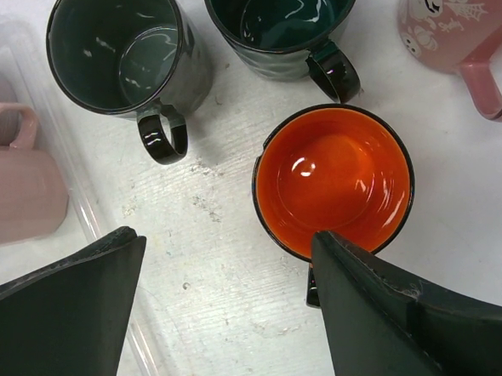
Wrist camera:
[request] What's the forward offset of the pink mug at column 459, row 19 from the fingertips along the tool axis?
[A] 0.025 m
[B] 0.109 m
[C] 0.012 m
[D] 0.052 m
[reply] [B] 0.109 m
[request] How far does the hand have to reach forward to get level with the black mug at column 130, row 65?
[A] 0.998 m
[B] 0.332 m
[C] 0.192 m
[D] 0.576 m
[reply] [C] 0.192 m
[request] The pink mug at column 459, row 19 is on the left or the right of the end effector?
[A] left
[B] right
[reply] [B] right
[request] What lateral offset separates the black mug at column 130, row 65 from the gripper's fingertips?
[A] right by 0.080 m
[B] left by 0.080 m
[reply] [B] left by 0.080 m
